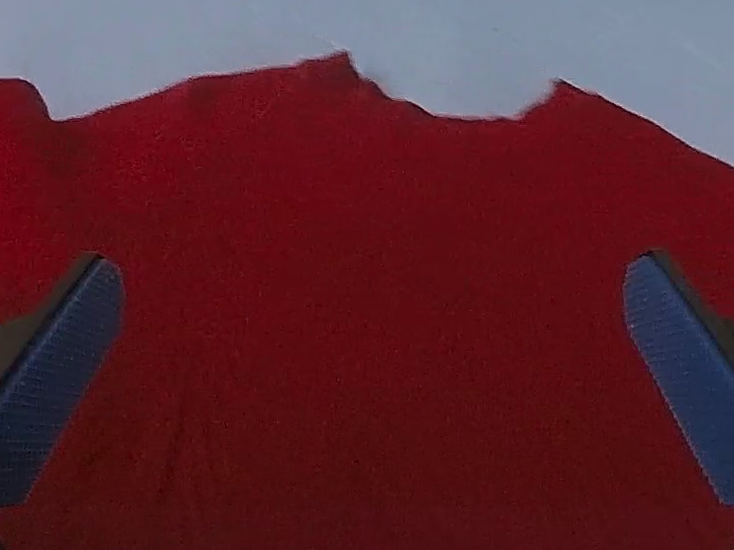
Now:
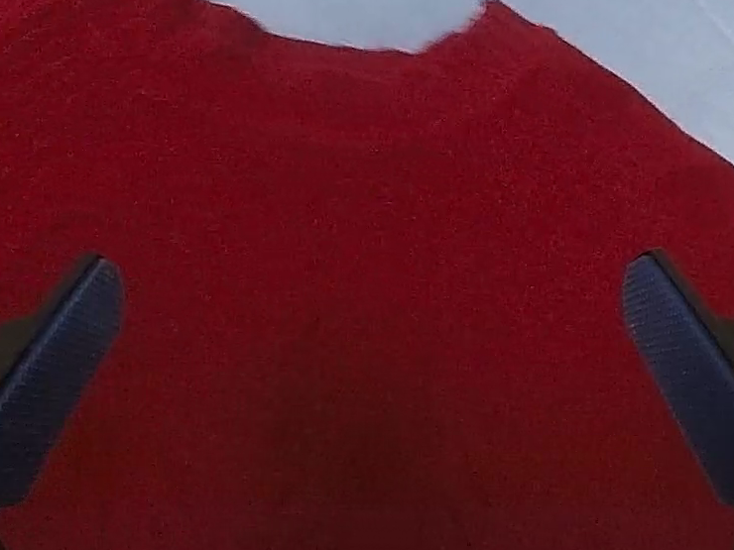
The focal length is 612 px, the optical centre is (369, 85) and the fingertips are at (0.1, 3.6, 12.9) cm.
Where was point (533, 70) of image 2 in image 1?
[594, 129]
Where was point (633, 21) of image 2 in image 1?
[663, 82]
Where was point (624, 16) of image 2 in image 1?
[656, 80]
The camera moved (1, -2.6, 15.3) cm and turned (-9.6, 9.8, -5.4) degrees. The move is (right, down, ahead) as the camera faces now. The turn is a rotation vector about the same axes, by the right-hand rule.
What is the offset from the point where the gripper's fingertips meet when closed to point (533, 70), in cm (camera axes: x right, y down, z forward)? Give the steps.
Same point in image 1: (594, 129)
Lens distortion: too large to triangulate
Depth by eye: about 22.5 cm
Right of the camera: about 6.2 cm
Down from the camera: about -0.6 cm
Offset = (right, down, depth) - fingertips = (6.2, -0.6, 22.5) - (0.1, 3.6, 12.9) = (6.1, -4.2, 9.6) cm
Would the fingertips close on that exact spot? no
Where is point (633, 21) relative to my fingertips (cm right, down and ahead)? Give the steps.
Same point in image 1: (663, 82)
Lens distortion: too large to triangulate
Depth by eye: about 29.2 cm
Right of the camera: about 13.5 cm
Down from the camera: about -3.3 cm
Offset = (right, down, depth) - fingertips = (13.5, -3.3, 29.2) - (0.1, 3.6, 12.9) = (13.4, -6.9, 16.3) cm
Would the fingertips close on that exact spot? no
